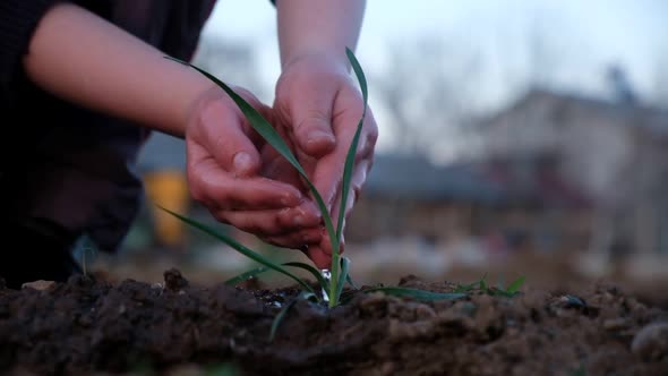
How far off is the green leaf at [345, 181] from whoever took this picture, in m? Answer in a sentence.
Measured from the camera, the green leaf at [345, 181] is 0.813 m away.
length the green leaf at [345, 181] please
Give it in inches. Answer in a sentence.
Taking its longest dimension, the green leaf at [345, 181] measures about 7.3 in.
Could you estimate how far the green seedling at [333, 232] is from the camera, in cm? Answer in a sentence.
In this image, the depth of the green seedling at [333, 232] is roughly 79.4 cm.
